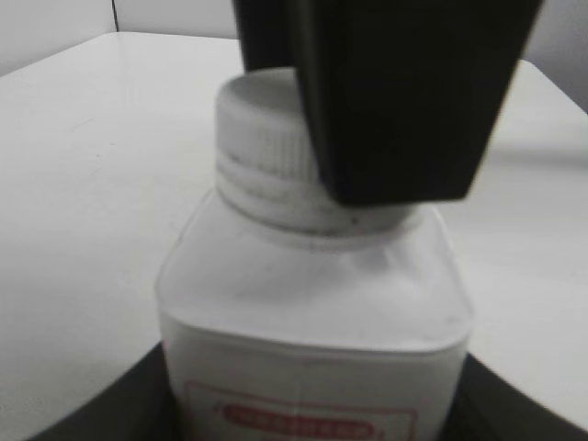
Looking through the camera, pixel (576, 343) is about 206mm away.
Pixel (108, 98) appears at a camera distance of 461mm.
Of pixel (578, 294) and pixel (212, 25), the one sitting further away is pixel (212, 25).
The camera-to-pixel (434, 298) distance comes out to 231mm.
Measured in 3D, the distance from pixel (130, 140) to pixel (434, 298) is 273mm.
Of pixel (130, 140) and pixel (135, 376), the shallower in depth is pixel (135, 376).
